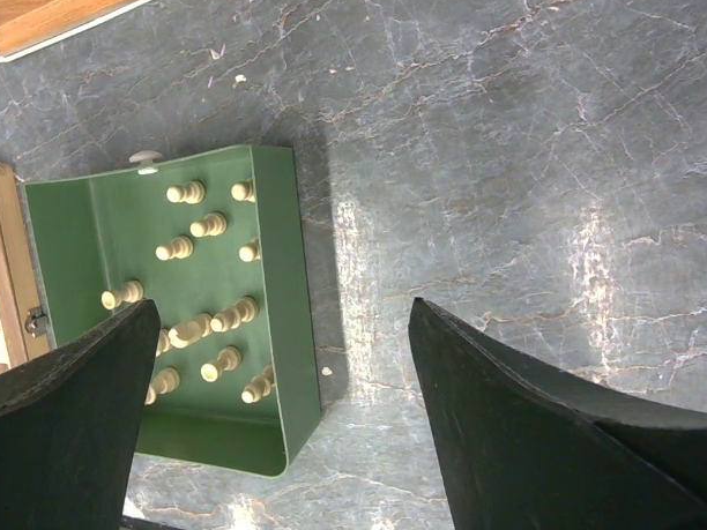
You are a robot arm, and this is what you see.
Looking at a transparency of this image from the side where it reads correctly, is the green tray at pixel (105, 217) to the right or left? Left
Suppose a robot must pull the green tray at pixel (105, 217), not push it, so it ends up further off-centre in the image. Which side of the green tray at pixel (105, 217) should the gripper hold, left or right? Left
